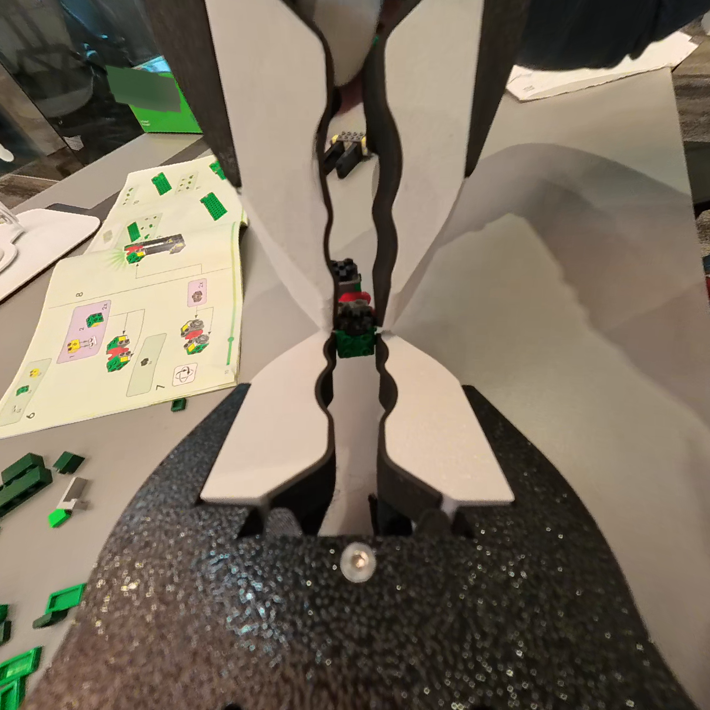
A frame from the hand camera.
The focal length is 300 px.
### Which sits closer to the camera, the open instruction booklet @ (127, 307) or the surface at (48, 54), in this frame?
The open instruction booklet @ (127, 307)

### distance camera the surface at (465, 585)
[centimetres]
4.7 cm

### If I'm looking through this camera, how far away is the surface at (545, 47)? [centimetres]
16.7 cm

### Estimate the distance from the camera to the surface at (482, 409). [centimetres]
8.6 cm

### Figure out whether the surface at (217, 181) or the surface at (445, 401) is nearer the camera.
The surface at (445, 401)

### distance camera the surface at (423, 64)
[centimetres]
7.8 cm

